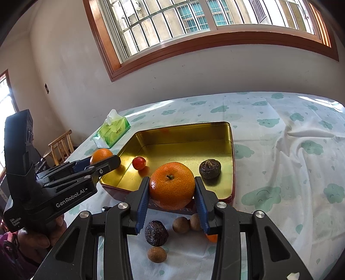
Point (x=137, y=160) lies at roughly 0.283 meters from the camera.
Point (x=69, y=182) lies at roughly 0.095 meters from the camera.
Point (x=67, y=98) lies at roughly 1.266 meters from the camera.
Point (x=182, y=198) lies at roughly 0.095 meters from the camera.
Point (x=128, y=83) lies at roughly 0.811 meters from the camera.
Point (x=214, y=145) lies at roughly 0.282 meters from the camera.
